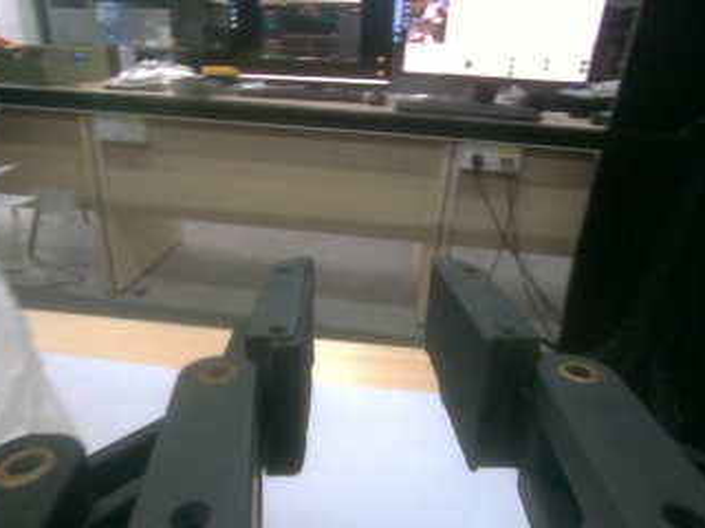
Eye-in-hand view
Please give distance of the spot at pixel (688,322) from the spot at pixel (212,159).
A. 1.4 metres
B. 0.8 metres
Answer: A
Work out how far the spot at pixel (688,322) is from the camera's viewpoint.
A. 2.1 metres
B. 1.1 metres
Answer: B
In terms of depth, which comes first from the camera: the spot at pixel (355,258) or the spot at pixel (507,67)?
A. the spot at pixel (507,67)
B. the spot at pixel (355,258)
Answer: A
